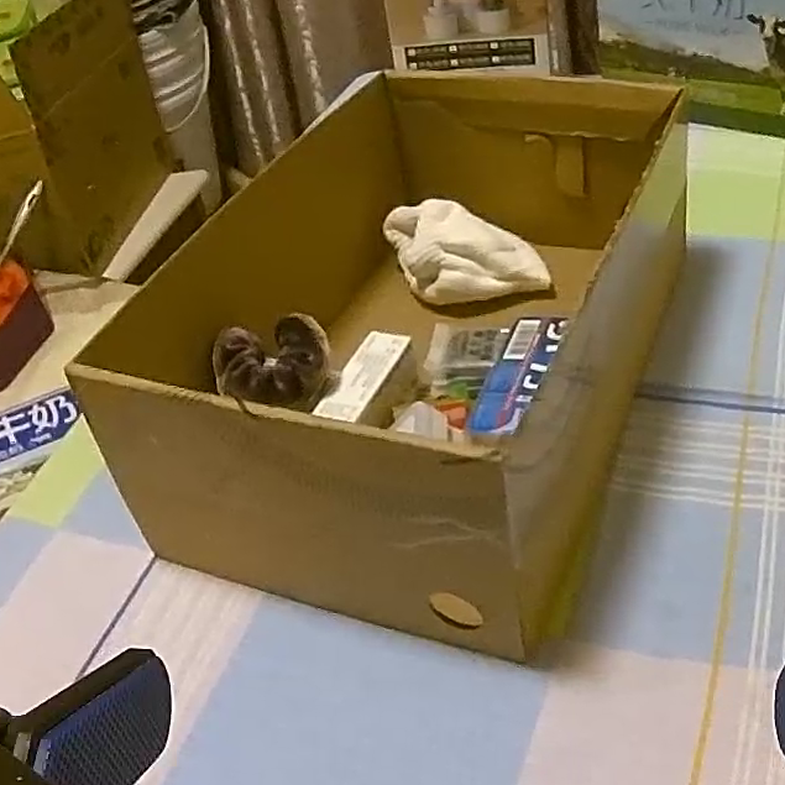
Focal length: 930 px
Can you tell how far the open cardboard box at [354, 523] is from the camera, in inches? 14.8 inches, roughly.
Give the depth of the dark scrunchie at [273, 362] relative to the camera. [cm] Approximately 48.0 centimeters.
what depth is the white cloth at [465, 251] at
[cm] 58.2 centimeters.
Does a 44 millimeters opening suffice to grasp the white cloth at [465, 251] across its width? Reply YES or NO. NO
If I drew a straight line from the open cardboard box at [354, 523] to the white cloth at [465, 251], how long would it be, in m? About 0.262 meters.
